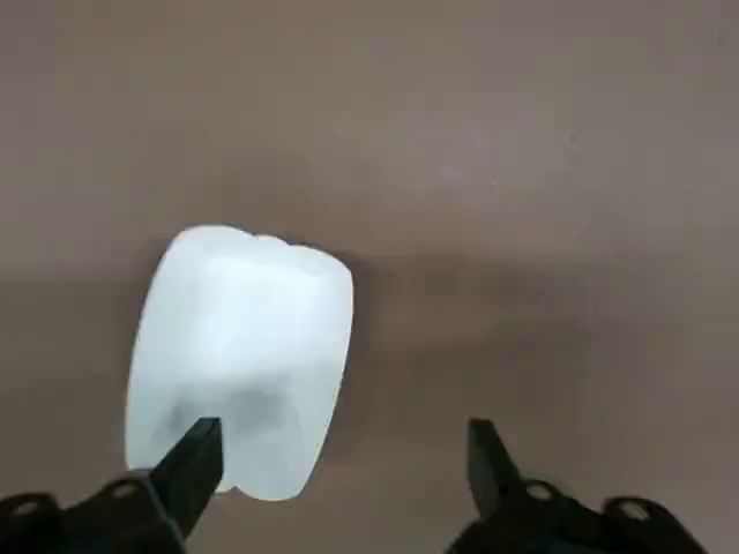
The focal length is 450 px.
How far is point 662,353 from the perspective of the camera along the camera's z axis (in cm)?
26.9

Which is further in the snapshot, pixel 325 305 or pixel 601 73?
pixel 601 73

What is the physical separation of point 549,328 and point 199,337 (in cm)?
19.1

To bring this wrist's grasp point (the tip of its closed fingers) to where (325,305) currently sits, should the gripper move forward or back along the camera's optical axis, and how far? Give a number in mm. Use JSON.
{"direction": "forward", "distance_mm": 31}

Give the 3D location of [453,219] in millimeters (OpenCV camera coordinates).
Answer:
(46, -36, 252)

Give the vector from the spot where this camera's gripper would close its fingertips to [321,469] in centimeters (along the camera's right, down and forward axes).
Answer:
(-2.1, 5.8, 10.4)

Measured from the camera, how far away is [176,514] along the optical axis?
0.110m

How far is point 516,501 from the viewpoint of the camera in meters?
0.095

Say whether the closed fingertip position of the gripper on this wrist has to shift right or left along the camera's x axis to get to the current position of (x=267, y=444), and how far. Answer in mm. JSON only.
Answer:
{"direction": "left", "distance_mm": 33}

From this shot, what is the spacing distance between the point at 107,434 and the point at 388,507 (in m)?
0.172

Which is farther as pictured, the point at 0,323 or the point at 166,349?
the point at 0,323

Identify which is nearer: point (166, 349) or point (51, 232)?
point (166, 349)

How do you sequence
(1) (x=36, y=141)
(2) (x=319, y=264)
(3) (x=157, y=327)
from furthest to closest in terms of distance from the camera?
(1) (x=36, y=141) > (2) (x=319, y=264) > (3) (x=157, y=327)

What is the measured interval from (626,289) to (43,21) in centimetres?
34.5

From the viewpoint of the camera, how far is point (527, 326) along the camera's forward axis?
258 mm

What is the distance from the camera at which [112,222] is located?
0.245 meters

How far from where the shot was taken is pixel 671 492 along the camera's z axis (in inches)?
11.37

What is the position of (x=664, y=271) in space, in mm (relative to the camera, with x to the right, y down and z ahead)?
(172, -7, 261)

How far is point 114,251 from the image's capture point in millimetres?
248

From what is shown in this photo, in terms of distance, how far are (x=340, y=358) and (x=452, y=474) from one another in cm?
12.8

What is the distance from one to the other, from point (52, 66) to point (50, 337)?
0.144m

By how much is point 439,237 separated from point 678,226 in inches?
5.54

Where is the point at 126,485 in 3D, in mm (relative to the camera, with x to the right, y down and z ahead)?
(-55, 45, 100)

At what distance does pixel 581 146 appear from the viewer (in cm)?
24.9

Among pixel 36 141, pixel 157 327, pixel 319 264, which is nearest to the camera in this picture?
pixel 157 327

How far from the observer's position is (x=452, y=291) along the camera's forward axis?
0.829 feet

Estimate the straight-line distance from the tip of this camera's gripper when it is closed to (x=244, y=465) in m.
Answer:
0.051
